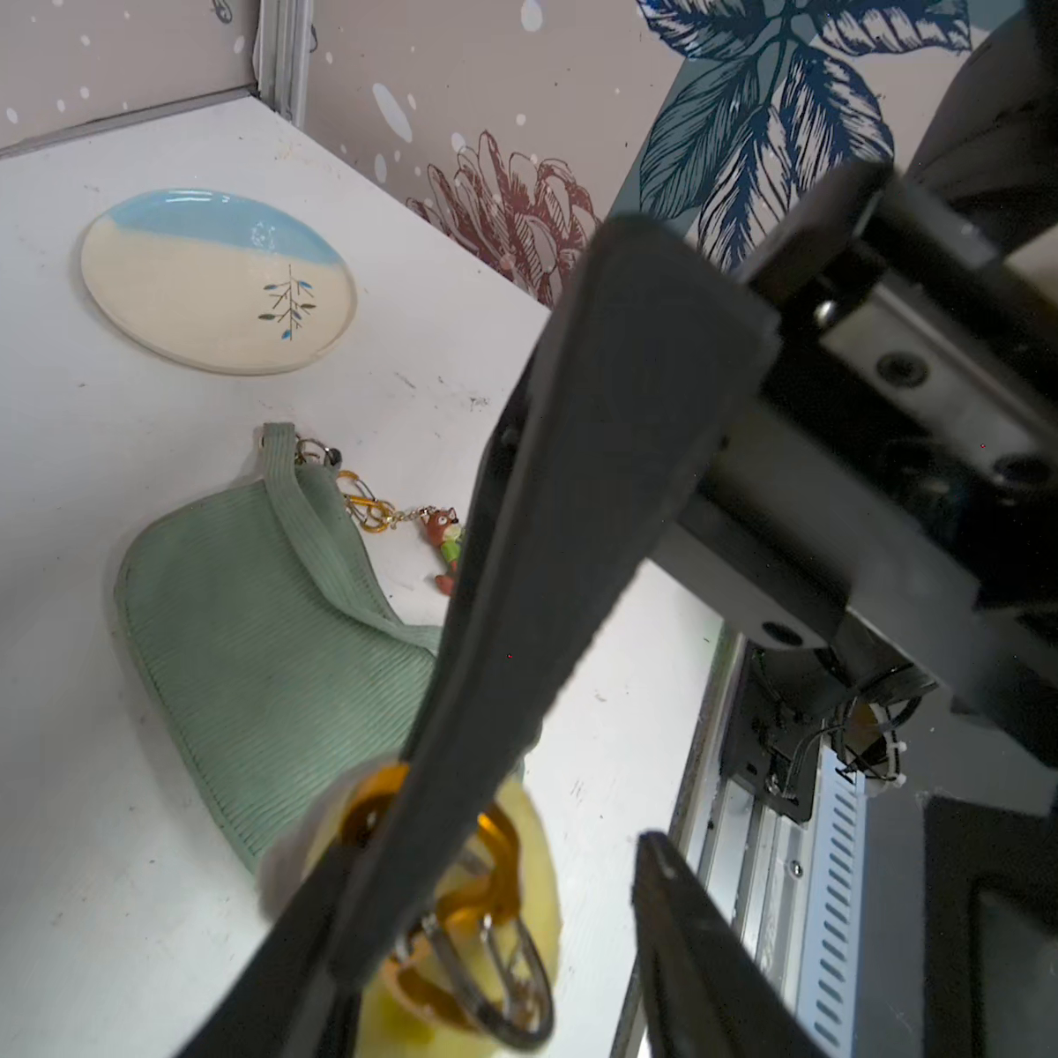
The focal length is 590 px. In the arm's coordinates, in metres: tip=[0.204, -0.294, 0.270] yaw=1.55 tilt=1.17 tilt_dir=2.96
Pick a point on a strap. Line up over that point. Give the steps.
Strap: at (339, 575)
Spot straight below the gripper: (325, 963)
Gap right in the picture ~ -0.027 m (as if seen from straight overhead; perspective puts the point's pixel right of the landing spot)
Gap up in the picture ~ 0.184 m
Picture right, in the arm's axes = (cos(yaw), sin(yaw)) = (cos(1.55), sin(1.55)) = (0.021, 1.000)
Picture up, in the arm's axes = (-sin(yaw), cos(yaw)) = (-1.000, 0.021)
Move = gap right * picture right + gap up * picture up = -0.027 * (0.021, 1.000) + 0.184 * (-1.000, 0.021) = (-0.185, -0.023) m
Goal = tip + move = (0.204, -0.294) + (-0.185, -0.023) = (0.019, -0.317) m
Distance to move = sqrt((-0.185)**2 + (-0.023)**2) = 0.186 m
Already lined up (within 0.02 m)? 0.186 >= 0.02, so no
